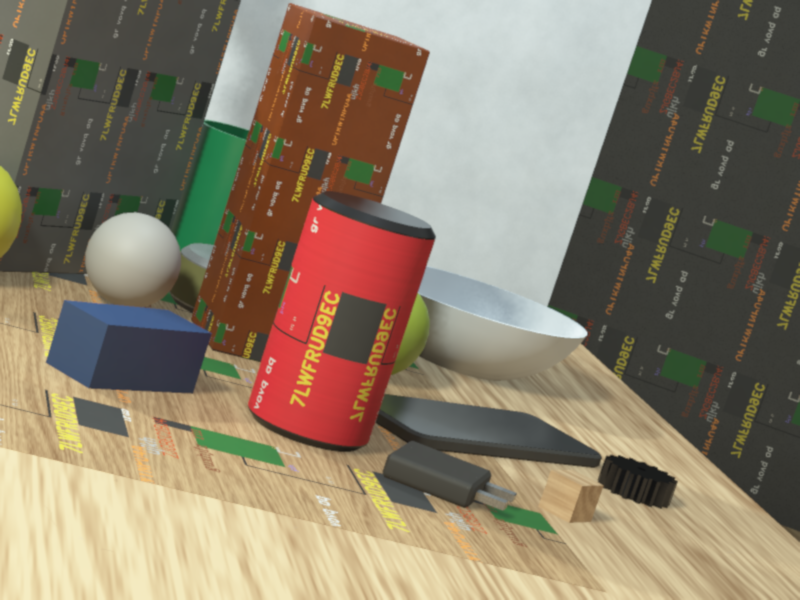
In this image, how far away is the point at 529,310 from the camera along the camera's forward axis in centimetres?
137.6

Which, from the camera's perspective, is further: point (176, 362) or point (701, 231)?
point (701, 231)

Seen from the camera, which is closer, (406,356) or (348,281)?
(348,281)

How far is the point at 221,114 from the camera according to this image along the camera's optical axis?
1.627 m

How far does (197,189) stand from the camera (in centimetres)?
128.0

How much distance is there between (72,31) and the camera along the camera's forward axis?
1.121 metres

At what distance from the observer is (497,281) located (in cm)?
170.5

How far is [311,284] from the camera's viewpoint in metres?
0.969

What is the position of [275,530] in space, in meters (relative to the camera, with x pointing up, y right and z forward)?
(-0.098, -0.053, 0.826)

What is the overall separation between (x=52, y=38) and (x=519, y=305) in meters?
0.421

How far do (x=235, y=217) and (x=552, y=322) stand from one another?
0.306 metres

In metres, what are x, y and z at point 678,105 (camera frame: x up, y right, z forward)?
(0.420, 0.601, 4.176)

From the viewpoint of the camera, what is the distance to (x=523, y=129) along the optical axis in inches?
66.06

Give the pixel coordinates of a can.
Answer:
[340, 322]

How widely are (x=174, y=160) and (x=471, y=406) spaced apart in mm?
261

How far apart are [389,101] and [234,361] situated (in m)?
0.174

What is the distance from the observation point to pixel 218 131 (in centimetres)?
127.2

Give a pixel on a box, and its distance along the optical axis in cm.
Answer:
[299, 154], 110.4 cm
